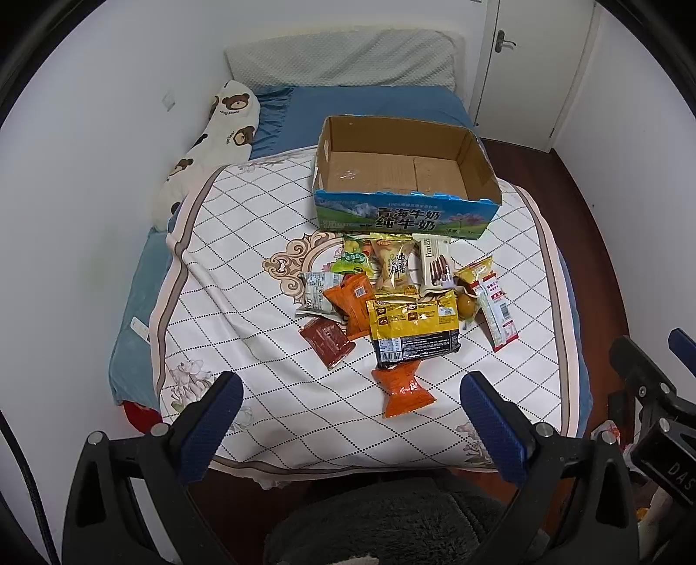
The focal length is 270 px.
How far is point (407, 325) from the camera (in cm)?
41.9
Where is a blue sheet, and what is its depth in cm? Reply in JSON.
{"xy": [293, 112], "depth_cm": 120.1}
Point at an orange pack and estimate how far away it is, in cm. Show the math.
Pixel: (351, 295)
Edge pixels: (342, 281), (369, 329)
Span in pixels = sqrt((369 - 342)**2 + (329 - 281)**2) = 55 px
Actual span ~ 8.9 cm
Distance from the camera = focal length * actual span / span in pixels = 270 * 8.9 / 55 = 43.7 cm
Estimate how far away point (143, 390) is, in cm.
63.6
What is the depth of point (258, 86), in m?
1.290
